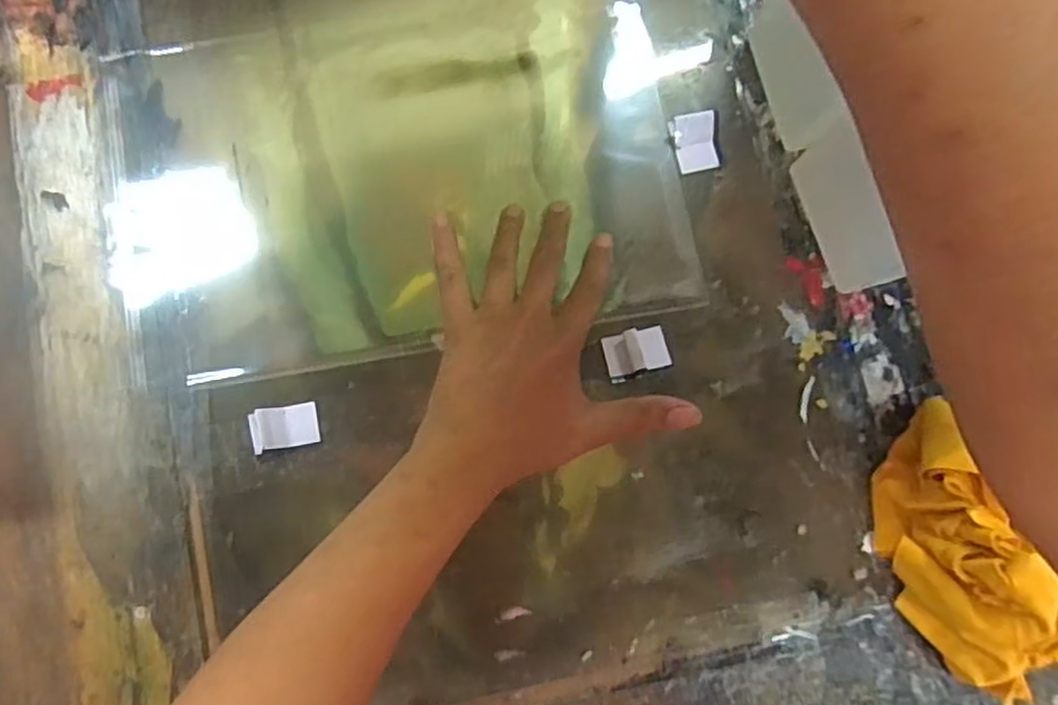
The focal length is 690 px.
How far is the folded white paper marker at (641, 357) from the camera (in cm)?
44.3
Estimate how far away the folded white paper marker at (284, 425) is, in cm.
44.2
